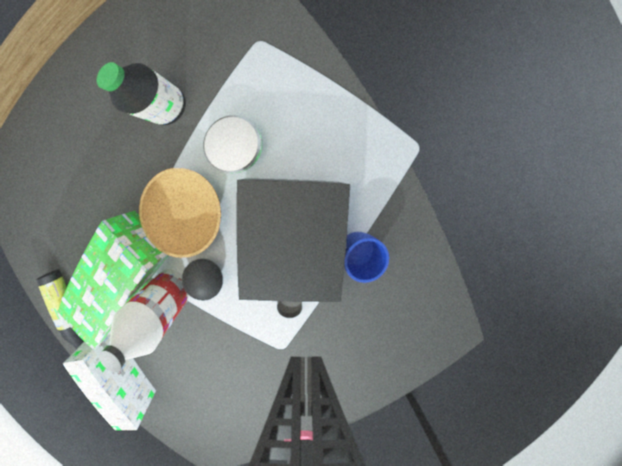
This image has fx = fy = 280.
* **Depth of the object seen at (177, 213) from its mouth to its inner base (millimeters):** 38
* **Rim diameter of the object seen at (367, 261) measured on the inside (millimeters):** 60
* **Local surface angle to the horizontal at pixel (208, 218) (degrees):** 35
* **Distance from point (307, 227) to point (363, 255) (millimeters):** 140
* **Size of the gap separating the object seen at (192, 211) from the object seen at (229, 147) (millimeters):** 20
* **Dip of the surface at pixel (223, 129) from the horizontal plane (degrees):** 0
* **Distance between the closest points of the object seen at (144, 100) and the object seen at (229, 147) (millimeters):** 63
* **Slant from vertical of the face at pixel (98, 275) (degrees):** 90
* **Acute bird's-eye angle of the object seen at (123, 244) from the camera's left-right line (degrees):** 45
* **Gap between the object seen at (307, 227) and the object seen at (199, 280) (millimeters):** 31
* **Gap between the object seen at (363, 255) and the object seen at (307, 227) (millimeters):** 4
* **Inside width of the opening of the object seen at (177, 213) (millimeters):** 126
